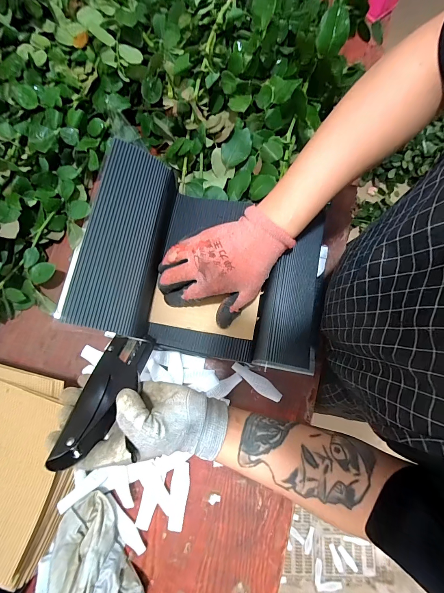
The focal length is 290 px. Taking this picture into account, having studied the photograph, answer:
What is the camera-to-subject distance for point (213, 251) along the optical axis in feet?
1.06

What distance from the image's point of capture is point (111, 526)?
38.7cm

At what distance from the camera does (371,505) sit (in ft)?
0.85

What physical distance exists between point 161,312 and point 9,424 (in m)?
0.34

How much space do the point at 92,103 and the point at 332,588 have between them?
1.66 metres

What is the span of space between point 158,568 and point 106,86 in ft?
2.56

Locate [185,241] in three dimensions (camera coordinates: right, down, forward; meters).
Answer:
(-0.043, -0.065, 0.350)

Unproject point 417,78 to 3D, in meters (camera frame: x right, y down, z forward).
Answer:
(0.167, -0.186, 0.253)

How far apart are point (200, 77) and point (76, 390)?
0.47 meters

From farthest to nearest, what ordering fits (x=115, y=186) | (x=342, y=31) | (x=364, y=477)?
1. (x=342, y=31)
2. (x=115, y=186)
3. (x=364, y=477)

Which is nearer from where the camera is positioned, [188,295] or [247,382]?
[188,295]

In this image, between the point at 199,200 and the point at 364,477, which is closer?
the point at 364,477

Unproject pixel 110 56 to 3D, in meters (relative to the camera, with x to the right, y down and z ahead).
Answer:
(-0.184, -0.395, 0.493)

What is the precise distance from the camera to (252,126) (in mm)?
450

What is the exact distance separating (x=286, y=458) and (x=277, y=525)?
0.23 meters

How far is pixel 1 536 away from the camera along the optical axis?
0.37m

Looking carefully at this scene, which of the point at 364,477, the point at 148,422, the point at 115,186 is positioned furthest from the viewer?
the point at 115,186

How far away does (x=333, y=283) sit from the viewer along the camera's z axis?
343 millimetres

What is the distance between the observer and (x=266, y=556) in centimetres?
41.7

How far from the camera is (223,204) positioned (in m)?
0.41

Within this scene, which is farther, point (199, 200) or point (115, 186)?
point (199, 200)

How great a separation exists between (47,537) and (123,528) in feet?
0.32

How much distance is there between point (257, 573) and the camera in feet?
1.34
